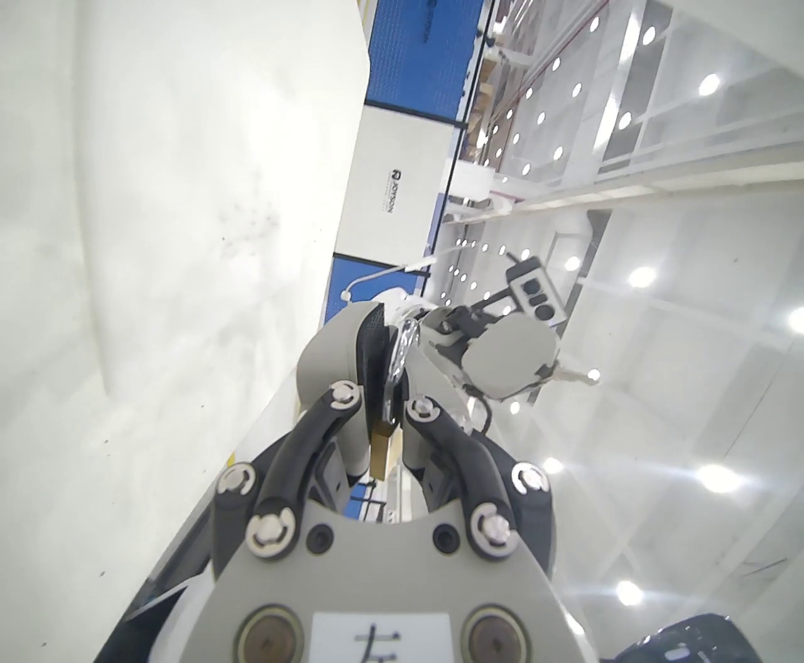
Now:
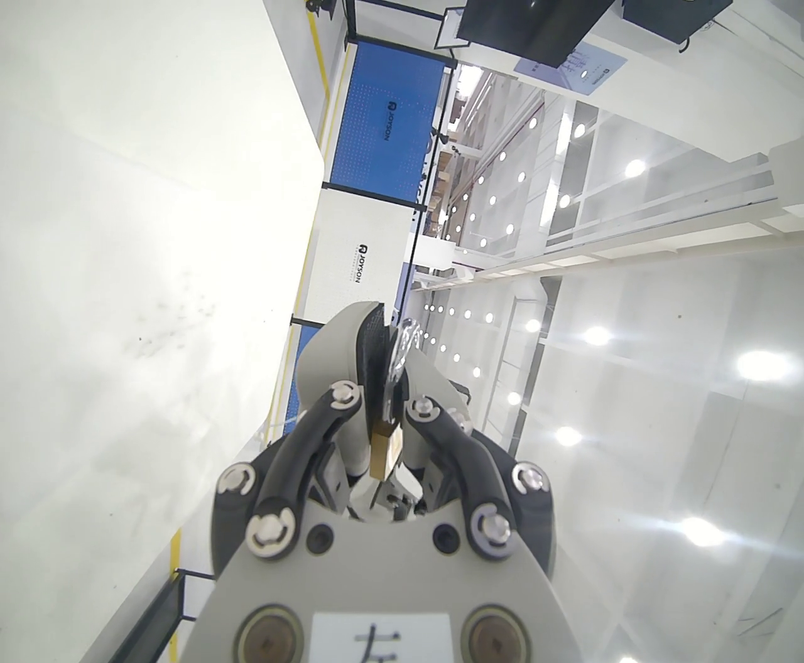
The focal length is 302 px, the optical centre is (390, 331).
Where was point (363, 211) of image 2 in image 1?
[397, 131]
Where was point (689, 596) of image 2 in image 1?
[697, 535]
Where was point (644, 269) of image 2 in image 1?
[705, 204]
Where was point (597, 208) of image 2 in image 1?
[662, 130]
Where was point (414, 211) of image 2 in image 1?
[453, 131]
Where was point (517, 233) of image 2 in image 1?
[566, 157]
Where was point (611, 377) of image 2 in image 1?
[651, 321]
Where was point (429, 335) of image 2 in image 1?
[460, 273]
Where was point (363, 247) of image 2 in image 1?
[396, 173]
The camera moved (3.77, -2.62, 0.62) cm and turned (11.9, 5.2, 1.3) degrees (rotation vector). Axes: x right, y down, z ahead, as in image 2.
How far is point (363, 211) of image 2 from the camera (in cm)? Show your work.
Match in image 1: (397, 131)
Lens distortion: small
Without the rotation = (397, 131) rotated by (-11.9, -5.2, -1.3) degrees = (367, 211)
Parallax in x = 367 − 363 = 4 px, too small to triangulate
Depth by eye ≈ 299.3 cm
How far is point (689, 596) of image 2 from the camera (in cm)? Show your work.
Match in image 1: (697, 535)
Lens distortion: too large to triangulate
Depth by eye ≈ 432.1 cm
